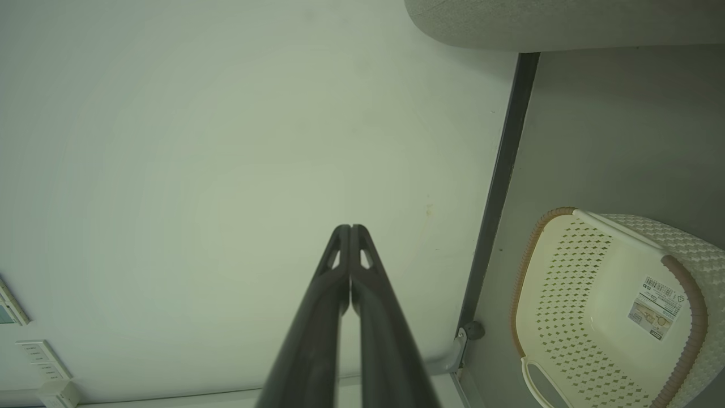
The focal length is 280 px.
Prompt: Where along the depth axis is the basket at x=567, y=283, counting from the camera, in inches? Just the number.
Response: 19.4

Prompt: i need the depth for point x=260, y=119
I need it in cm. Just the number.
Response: 54.9

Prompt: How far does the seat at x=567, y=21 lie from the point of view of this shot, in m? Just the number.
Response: 0.245

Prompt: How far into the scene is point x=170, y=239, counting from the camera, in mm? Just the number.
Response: 637

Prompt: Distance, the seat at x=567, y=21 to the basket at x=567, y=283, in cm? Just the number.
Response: 42.5

